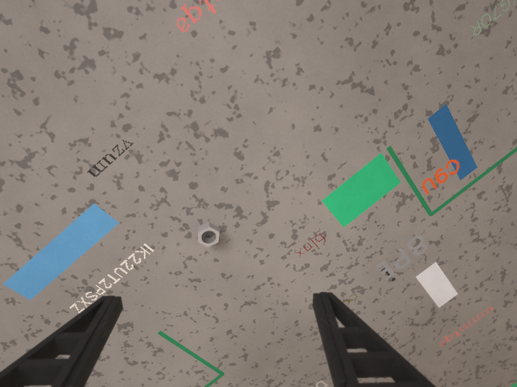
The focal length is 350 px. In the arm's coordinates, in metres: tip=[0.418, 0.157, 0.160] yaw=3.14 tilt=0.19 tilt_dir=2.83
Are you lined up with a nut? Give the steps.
Nut: pixel (208, 240)
Spot straight below the gripper: (205, 213)
Offset right in the image ≈ 0.001 m
Offset up in the image ≈ -0.014 m
Image right, in the arm's axes = (cos(yaw), sin(yaw)) = (cos(3.14), sin(3.14)) = (-1.000, 0.002)
Image up, in the arm's axes = (-sin(yaw), cos(yaw)) = (-0.002, -1.000)
Move = offset right · image right + offset up · image up = 0.001 · (-1.000, 0.002) + (-0.014) · (-0.002, -1.000) = (-0.001, 0.014) m
New position = tip + move = (0.418, 0.157) + (-0.001, 0.014) = (0.417, 0.171) m
Distance to move = √((-0.001)² + 0.014²) = 0.014 m
Lined up (within 0.02 m)? 0.014 < 0.02, so yes
